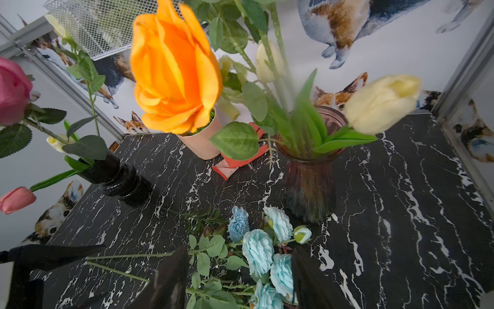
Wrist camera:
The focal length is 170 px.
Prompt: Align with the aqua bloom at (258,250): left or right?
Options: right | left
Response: right

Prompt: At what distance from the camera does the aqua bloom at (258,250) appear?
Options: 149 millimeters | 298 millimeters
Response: 298 millimeters

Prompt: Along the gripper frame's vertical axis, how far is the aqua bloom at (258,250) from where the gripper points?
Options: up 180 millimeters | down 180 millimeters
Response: down 180 millimeters

